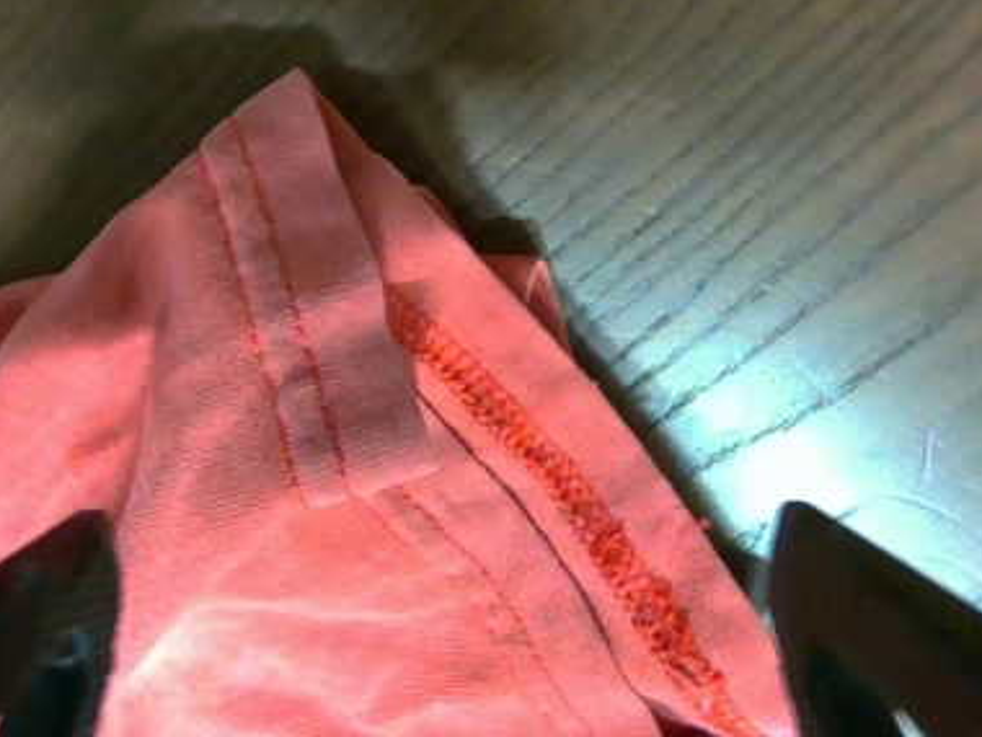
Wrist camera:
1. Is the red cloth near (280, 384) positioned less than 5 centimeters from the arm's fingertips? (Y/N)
Y
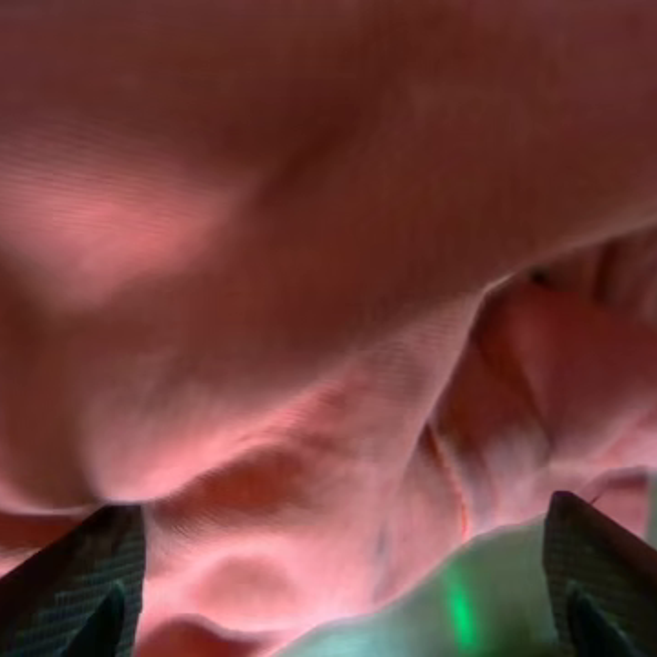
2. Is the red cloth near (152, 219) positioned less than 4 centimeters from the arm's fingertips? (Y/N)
N
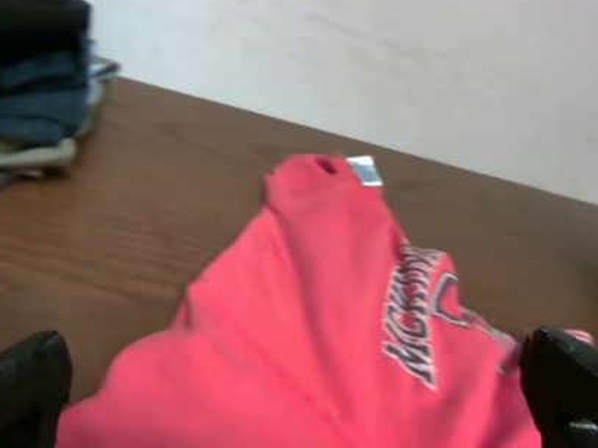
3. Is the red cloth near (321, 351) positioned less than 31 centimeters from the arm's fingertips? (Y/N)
Y
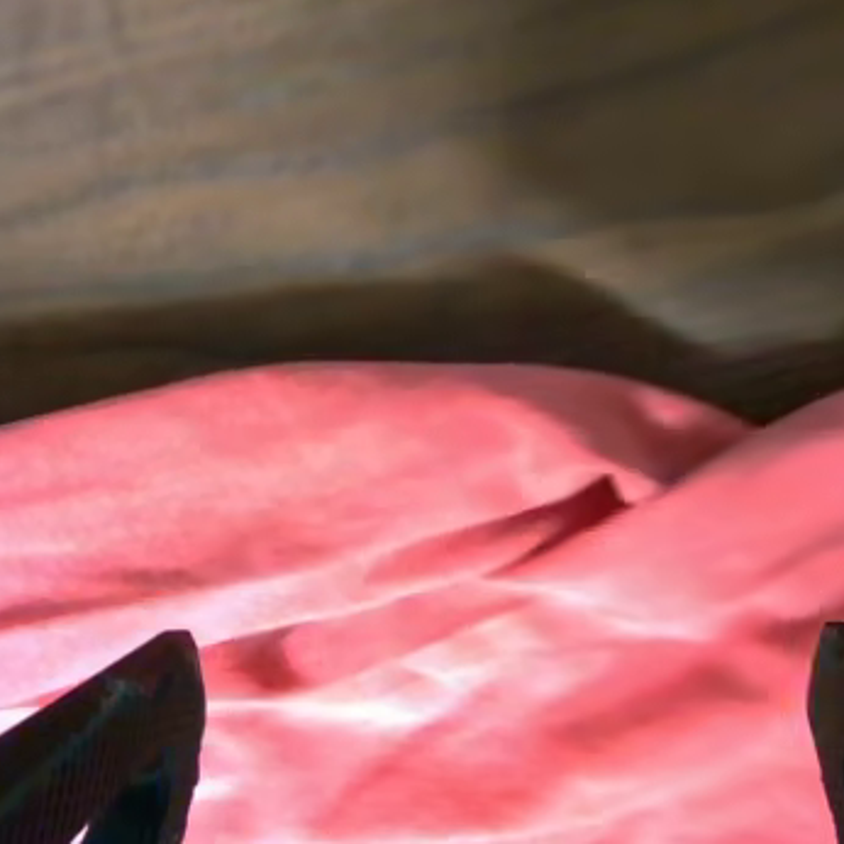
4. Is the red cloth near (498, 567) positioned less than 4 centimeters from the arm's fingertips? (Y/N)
N
